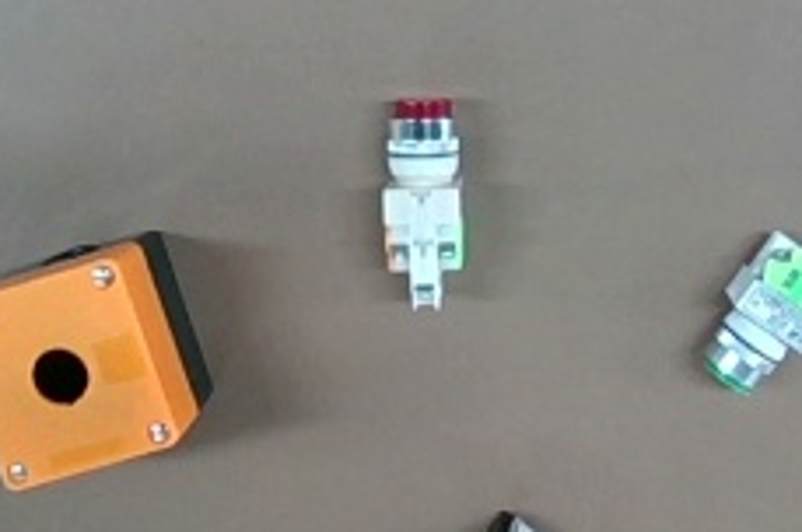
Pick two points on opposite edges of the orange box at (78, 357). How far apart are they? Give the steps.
Real size ≈ 8.1 cm
Edge pixels: (47, 263), (113, 462)
Size in the image = √((113 - 47)² + (462 - 263)²) = 210 px
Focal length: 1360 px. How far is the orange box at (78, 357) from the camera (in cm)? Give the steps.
Depth = focal length · real size / size in the image = 1360 · 8.1 / 210 = 52.5 cm
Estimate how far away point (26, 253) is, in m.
0.573
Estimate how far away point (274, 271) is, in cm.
57.4
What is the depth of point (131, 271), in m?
0.520
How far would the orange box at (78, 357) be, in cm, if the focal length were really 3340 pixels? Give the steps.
Depth = focal length · real size / size in the image = 3340 · 8.1 / 210 = 128.8 cm
